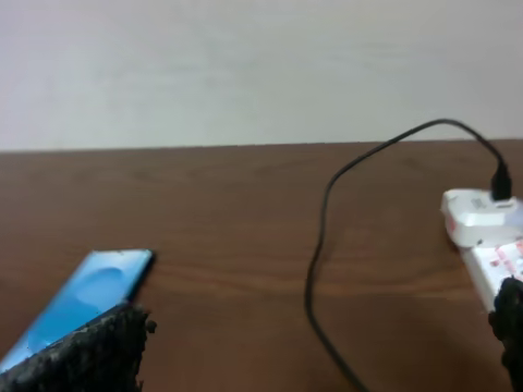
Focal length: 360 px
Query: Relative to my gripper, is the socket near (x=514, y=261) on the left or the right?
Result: I'd say right.
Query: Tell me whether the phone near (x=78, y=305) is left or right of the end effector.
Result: Left, judging by the image.
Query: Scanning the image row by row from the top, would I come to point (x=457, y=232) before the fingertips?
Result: Yes.
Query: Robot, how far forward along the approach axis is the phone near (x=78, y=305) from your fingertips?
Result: Close to 17.5 cm.
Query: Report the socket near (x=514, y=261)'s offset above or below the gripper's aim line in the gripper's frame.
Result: You'd move 10.8 cm down.
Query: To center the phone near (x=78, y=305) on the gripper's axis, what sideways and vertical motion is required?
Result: Go 20.5 cm left and 15.3 cm down.
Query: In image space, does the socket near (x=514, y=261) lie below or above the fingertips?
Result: The socket near (x=514, y=261) appears above the fingertips in the frame.
